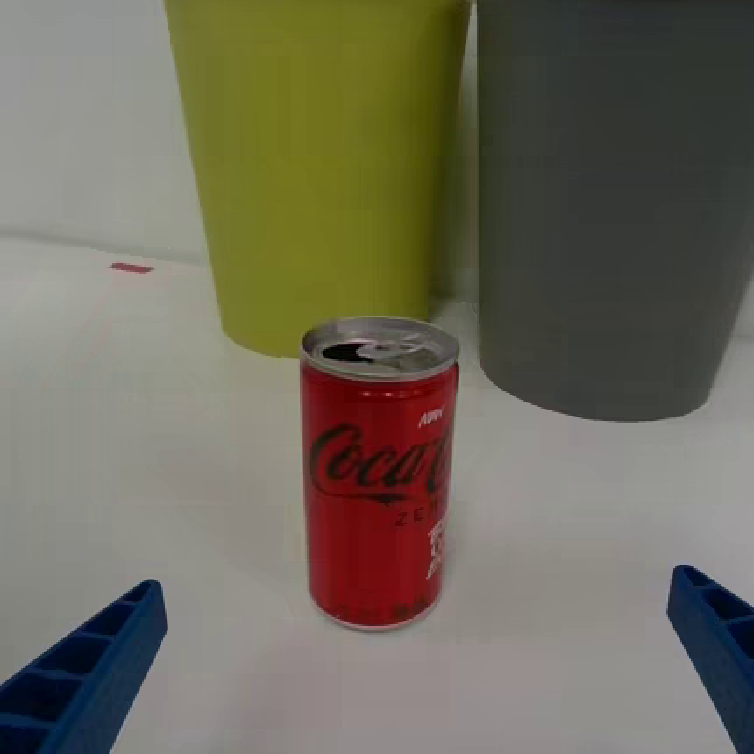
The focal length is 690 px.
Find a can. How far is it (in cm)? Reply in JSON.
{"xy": [379, 472], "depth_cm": 21.7}
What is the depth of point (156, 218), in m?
0.657
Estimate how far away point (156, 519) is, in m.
0.306
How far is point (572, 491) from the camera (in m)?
0.342
